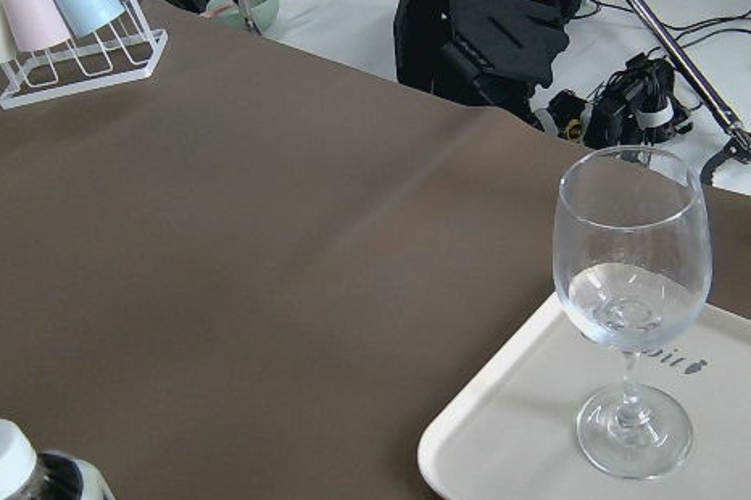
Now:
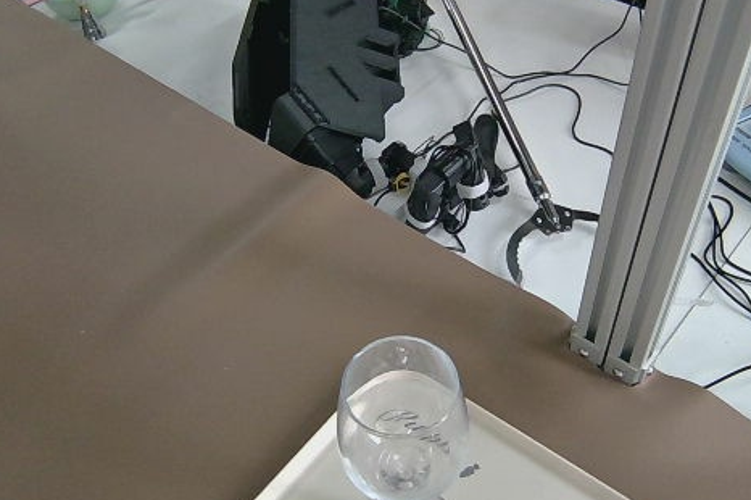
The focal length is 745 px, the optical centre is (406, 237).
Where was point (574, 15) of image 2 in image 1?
out of view
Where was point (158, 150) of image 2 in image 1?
[328, 111]
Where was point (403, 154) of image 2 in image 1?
[573, 101]
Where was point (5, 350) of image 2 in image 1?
[195, 285]
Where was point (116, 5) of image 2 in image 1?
[277, 19]
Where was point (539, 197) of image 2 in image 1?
[730, 127]
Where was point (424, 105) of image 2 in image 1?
[589, 63]
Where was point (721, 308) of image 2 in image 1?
out of view
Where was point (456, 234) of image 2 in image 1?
hidden
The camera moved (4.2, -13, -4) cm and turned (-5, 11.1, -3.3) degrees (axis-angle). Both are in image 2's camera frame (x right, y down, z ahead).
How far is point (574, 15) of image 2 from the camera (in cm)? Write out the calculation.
Same point in image 1: out of view, so can't triangulate
Depth ≈ 123.9 cm
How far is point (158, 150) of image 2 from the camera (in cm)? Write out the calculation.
Same point in image 1: (328, 111)
Lens distortion: small
With the camera's turn undone = (328, 111) rotated by (5, -11.1, 3.3) degrees = (184, 27)
Disparity in y = 27 - 150 = -123 px
Pixels from centre = 27 - 237 = -210 px
Depth = (focal length * move down - pixels from centre * move ahead) / disparity = (745 * (-13) - (-210) * (-4)) / (-123) = (-9685 - 840) / (-123) = -10525 / (-123) = 85.6 cm
